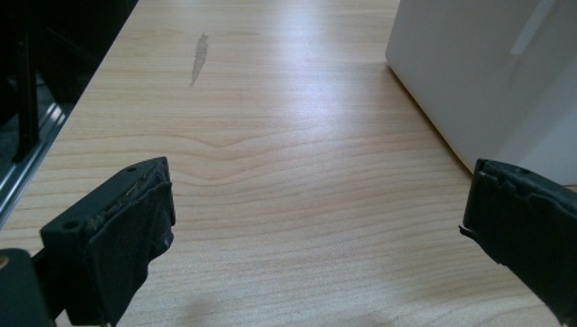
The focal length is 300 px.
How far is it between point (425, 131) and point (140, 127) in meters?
0.184

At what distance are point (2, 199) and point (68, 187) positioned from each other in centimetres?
93.2

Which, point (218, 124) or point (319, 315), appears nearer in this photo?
point (319, 315)

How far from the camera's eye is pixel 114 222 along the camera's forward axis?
0.060 meters

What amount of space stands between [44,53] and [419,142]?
1.076 meters

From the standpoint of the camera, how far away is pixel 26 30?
2.547ft

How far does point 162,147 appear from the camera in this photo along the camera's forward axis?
168 millimetres

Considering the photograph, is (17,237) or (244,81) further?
(244,81)

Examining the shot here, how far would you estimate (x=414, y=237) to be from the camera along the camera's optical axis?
141mm

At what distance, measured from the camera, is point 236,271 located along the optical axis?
0.122 metres

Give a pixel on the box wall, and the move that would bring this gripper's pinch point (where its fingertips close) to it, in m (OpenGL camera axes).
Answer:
(490, 75), offset (0.094, 0.047, -0.039)

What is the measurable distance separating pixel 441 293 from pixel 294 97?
15.0cm

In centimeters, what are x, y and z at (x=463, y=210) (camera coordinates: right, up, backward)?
(9.2, -2.5, -15.5)

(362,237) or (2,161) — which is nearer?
(362,237)

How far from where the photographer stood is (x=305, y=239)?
0.444 feet

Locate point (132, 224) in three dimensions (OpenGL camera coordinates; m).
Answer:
(-0.035, -0.014, -0.066)

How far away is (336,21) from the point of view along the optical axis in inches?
12.91

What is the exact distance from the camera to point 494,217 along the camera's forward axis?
80 millimetres
